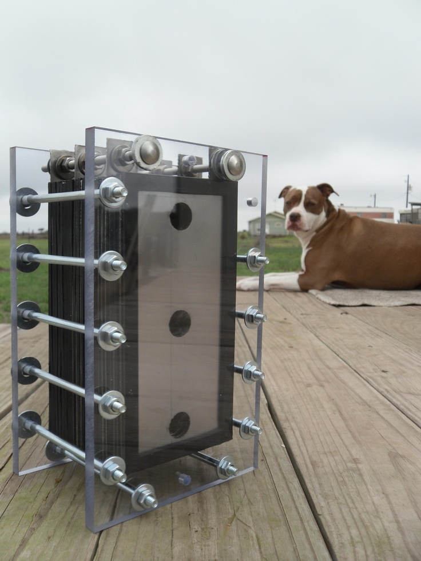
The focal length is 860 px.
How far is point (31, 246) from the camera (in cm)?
79.6
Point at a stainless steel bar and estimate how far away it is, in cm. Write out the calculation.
Location: (104, 467)
Endpoints: (19, 418), (126, 478)
Size in the image = √((126 − 19)² + (478 − 418)²) = 123 px
Physical size ≈ 11.0 cm
Distance = focal length × physical size / size in the image = 860 × 11.0 / 123 = 76.9 cm
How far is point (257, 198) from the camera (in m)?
0.790
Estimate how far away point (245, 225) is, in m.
0.790
